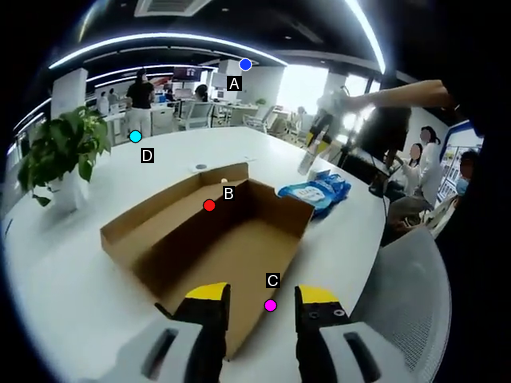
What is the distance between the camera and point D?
1.818 m.
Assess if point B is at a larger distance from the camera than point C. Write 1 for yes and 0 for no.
1
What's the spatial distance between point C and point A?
6.471 m.
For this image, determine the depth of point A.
4.209 m.
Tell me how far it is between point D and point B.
2.630 m.
